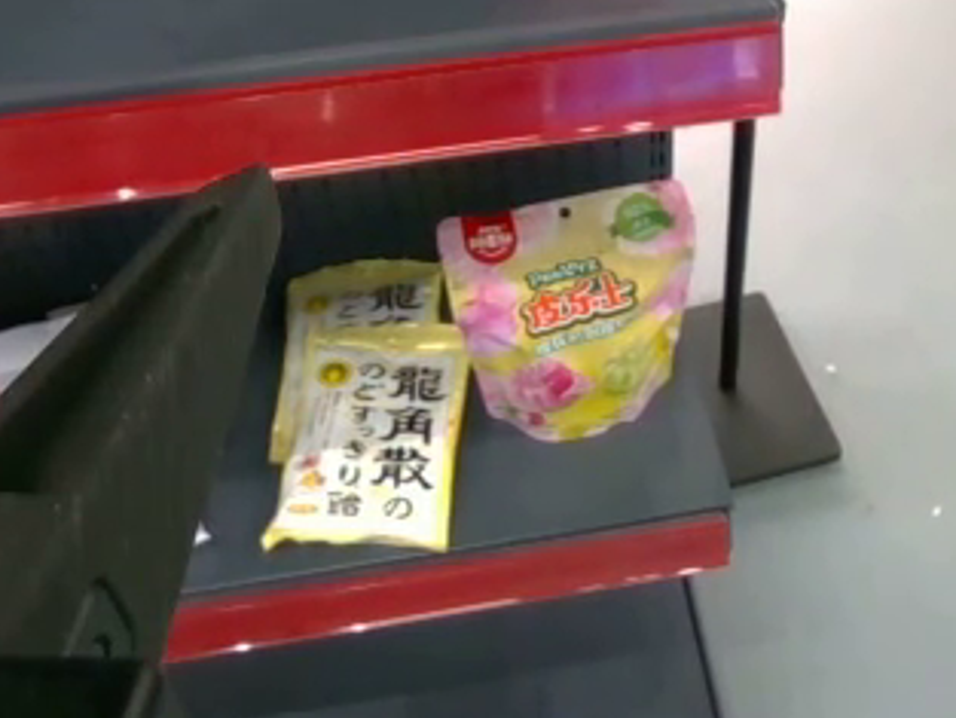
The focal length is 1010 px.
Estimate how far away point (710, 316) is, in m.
1.55
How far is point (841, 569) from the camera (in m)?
1.32
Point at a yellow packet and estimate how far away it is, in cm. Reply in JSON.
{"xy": [371, 404], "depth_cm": 80.2}
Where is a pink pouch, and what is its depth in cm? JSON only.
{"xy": [569, 313], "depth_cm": 71.6}
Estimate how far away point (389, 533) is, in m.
0.73
